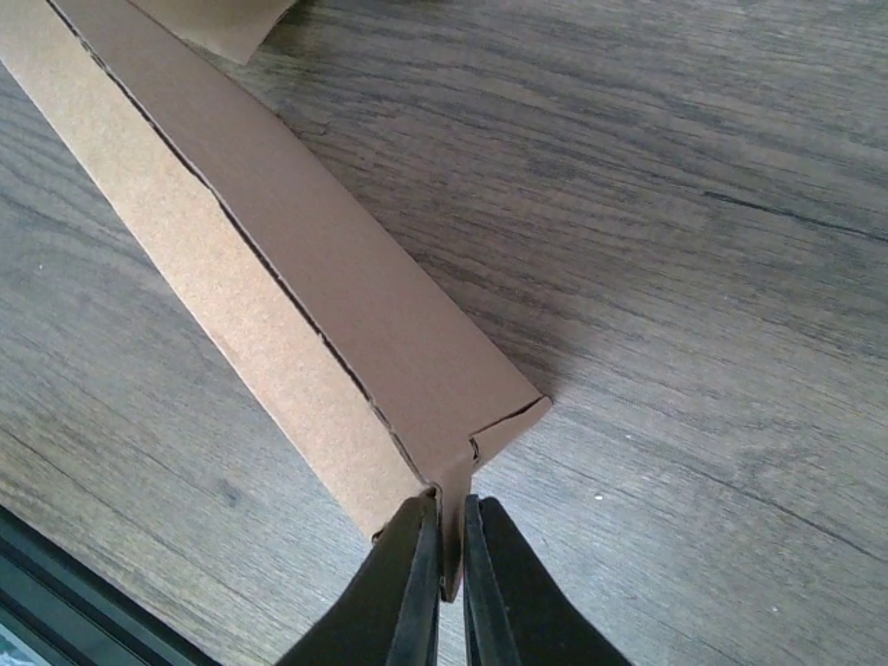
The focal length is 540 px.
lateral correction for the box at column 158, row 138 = left
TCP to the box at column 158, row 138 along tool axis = 3 inches
